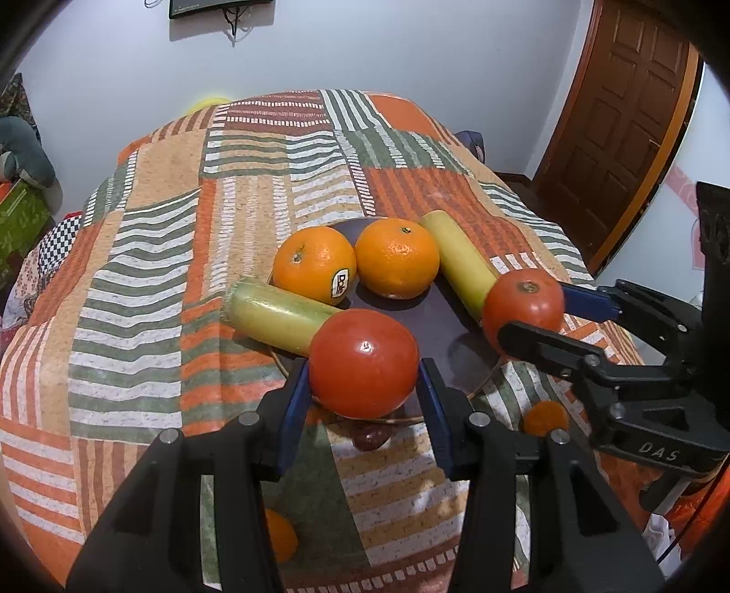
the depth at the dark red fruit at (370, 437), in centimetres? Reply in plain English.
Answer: Measured from the camera, the dark red fruit at (370, 437) is 15 centimetres away.
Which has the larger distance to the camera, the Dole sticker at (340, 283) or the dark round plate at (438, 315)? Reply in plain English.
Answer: Of the Dole sticker at (340, 283) and the dark round plate at (438, 315), the more distant from the viewpoint is the dark round plate.
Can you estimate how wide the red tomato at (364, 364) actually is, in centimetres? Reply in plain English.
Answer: Measured across, the red tomato at (364, 364) comes to 4 centimetres.
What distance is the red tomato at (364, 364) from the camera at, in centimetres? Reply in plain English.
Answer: The camera is separated from the red tomato at (364, 364) by 10 centimetres.
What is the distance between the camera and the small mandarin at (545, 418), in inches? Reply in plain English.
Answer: The small mandarin at (545, 418) lies at roughly 6 inches from the camera.
